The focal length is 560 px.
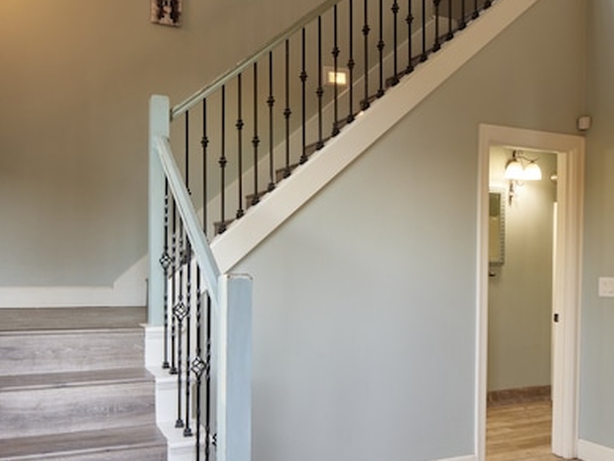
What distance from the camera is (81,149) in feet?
12.6

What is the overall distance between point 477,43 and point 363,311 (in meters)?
1.78

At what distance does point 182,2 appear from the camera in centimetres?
413

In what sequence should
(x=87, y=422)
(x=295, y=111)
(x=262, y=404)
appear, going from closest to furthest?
(x=87, y=422), (x=262, y=404), (x=295, y=111)

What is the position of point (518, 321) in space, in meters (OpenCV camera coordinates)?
(1.96, 0.85, 5.37)

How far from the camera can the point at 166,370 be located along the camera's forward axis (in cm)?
267

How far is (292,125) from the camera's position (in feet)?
14.9

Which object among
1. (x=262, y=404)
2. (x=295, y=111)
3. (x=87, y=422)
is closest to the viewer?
(x=87, y=422)

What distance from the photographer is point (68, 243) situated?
150 inches

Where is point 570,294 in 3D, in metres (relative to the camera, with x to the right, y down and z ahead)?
(1.77, 0.43, 3.91)

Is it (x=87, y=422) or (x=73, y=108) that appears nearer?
(x=87, y=422)

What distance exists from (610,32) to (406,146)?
170 centimetres

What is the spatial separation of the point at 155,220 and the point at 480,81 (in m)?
2.15

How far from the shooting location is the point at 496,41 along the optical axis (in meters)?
3.60

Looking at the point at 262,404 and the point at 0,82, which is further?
the point at 0,82

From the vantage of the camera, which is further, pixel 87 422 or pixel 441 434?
pixel 441 434

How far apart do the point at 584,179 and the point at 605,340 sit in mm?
1074

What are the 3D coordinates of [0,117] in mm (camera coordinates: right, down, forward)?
(-2031, -749, 3602)

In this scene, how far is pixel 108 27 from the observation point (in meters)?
3.91

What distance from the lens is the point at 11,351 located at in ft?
8.39

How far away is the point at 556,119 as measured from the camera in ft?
12.6

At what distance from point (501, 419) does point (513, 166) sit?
2.18 meters

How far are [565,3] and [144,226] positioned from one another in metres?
3.29
